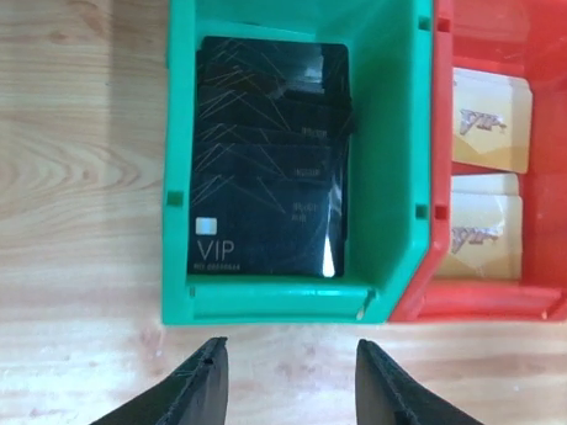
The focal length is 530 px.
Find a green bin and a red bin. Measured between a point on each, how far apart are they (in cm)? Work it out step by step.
Green bin: pixel (367, 16), depth: about 28.3 cm
Red bin: pixel (541, 33), depth: about 30.4 cm
Offset in the image plane: about 10.3 cm
Depth offset = 30.4 - 28.3 = 2.1 cm
Distance = sqrt(offset in the image plane^2 + depth offset^2) = sqrt(10.3^2 + 2.1^2) = 10.5 cm
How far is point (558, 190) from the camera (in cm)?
32.2
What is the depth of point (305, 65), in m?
0.303
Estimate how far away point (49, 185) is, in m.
0.278
